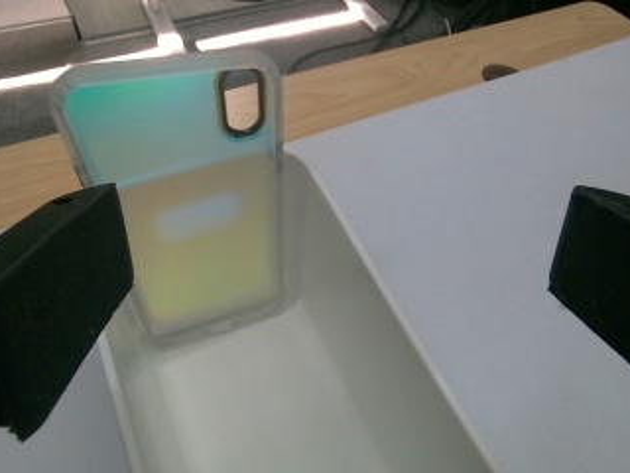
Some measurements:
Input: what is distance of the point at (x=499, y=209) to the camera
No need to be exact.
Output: approx. 31 cm
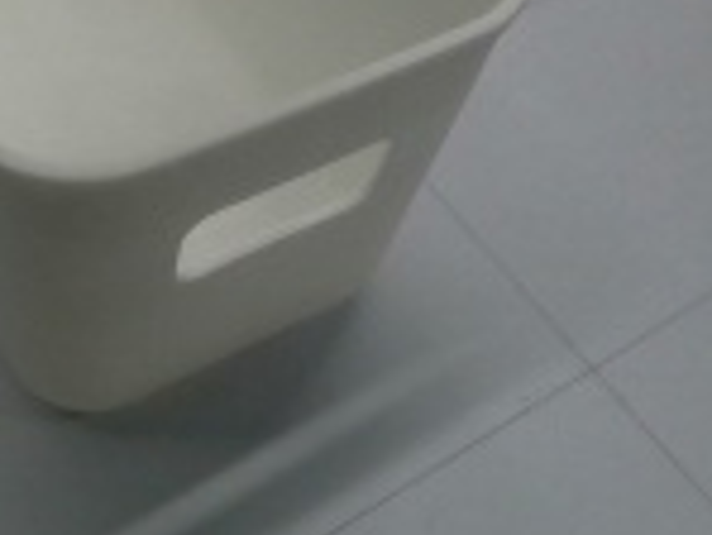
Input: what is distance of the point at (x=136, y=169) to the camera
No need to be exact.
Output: approx. 13 cm
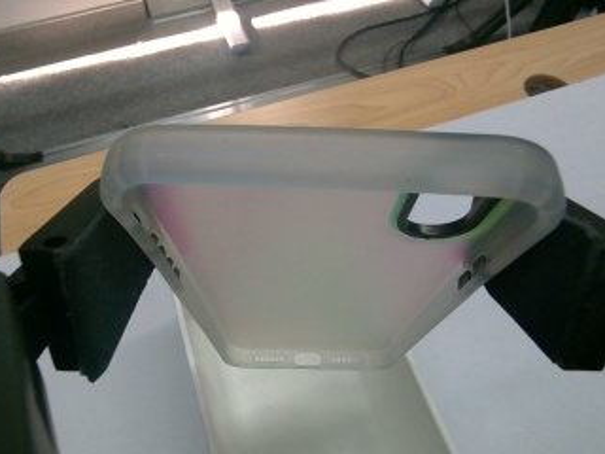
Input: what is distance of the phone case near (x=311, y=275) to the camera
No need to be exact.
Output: approx. 10 cm
